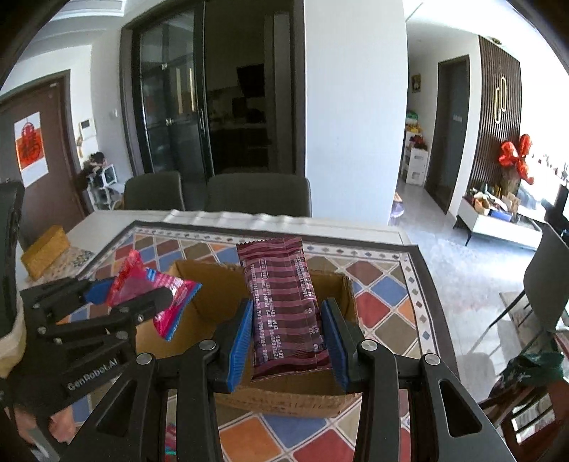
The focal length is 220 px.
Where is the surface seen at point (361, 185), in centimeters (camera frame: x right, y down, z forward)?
(47.3, -38.2, 132.1)

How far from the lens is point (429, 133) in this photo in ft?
8.31

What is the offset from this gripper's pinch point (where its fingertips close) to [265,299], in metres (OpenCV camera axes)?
(-0.014, -0.006, -0.007)

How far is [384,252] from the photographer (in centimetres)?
52.3

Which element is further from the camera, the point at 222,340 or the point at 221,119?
the point at 221,119

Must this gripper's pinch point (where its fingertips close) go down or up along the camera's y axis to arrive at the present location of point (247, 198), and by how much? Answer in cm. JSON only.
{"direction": "up", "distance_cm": 19.2}

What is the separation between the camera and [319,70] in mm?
937

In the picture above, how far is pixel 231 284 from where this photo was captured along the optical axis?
281mm

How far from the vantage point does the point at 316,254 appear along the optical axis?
526mm

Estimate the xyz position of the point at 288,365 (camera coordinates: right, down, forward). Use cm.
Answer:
(0.1, 5.9, 9.7)

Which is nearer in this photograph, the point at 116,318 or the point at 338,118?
the point at 116,318

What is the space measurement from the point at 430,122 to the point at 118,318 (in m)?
3.79

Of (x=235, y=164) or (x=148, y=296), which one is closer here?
(x=148, y=296)

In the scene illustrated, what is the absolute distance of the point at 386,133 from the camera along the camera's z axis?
1086 mm

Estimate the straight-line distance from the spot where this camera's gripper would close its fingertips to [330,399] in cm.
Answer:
9.0

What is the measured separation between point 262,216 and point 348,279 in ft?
1.55

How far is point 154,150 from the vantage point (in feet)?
5.11

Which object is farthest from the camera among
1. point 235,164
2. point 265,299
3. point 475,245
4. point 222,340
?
point 235,164

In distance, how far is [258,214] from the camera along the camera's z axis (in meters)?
0.68

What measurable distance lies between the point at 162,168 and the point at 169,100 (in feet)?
2.08

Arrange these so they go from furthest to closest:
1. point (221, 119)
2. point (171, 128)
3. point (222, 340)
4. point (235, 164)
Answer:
point (235, 164) > point (221, 119) > point (171, 128) > point (222, 340)

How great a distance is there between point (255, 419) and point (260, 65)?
10.992 ft

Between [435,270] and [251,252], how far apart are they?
183.6 centimetres

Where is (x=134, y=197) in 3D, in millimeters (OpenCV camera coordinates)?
(-731, -226, 844)

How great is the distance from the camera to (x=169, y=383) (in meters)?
0.06

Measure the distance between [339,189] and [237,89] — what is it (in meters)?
2.40

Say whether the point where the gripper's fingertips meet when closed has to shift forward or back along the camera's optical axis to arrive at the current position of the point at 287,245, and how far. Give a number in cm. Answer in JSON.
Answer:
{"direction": "forward", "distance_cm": 2.1}
